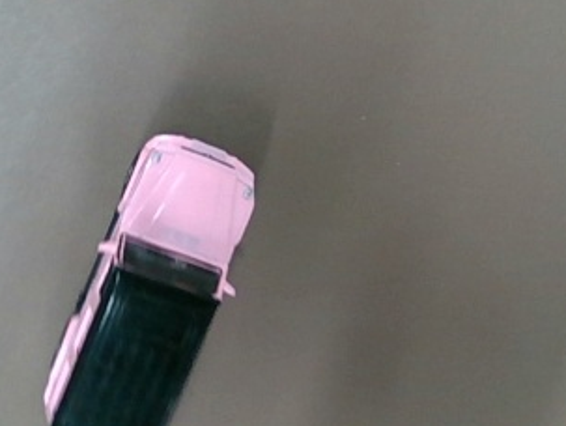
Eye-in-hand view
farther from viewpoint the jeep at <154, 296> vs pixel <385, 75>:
Pixel <385, 75>.
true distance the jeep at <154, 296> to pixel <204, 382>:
3.1 inches.
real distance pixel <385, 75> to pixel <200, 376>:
6.2 inches.
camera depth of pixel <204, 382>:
13.0 inches.
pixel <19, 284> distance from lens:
11.9 inches.
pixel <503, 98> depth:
13.1 inches.
